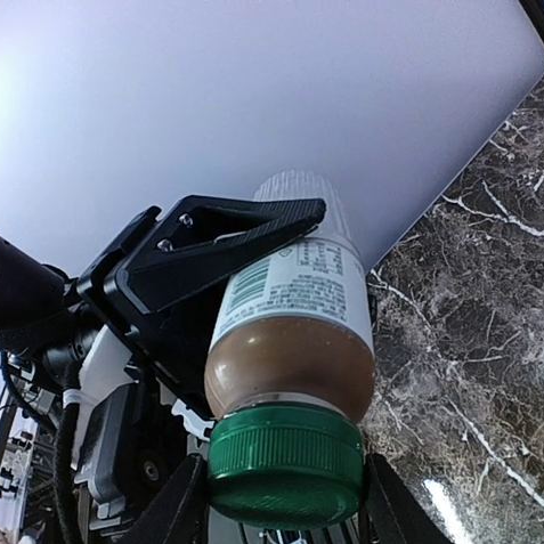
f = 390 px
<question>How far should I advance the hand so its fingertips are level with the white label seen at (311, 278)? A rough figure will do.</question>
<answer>5 centimeters</answer>
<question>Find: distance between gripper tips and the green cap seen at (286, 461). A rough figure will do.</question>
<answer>2 centimeters</answer>
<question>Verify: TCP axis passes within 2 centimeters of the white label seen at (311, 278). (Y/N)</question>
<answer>N</answer>
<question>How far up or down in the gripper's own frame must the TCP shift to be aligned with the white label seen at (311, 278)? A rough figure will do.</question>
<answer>up: 3 centimeters</answer>
